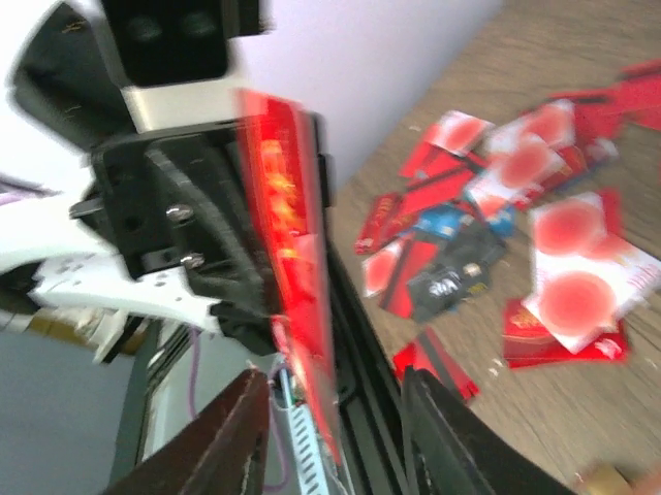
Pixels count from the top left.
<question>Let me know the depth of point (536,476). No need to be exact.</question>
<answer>The depth is 5 cm.</answer>
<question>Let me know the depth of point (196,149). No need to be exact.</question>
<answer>The depth is 14 cm.</answer>
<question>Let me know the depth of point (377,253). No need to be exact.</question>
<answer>The depth is 52 cm.</answer>
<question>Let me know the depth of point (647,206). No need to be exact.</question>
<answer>The depth is 30 cm.</answer>
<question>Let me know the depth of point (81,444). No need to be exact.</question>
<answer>The depth is 305 cm.</answer>
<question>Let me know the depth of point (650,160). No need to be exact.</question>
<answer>The depth is 31 cm.</answer>
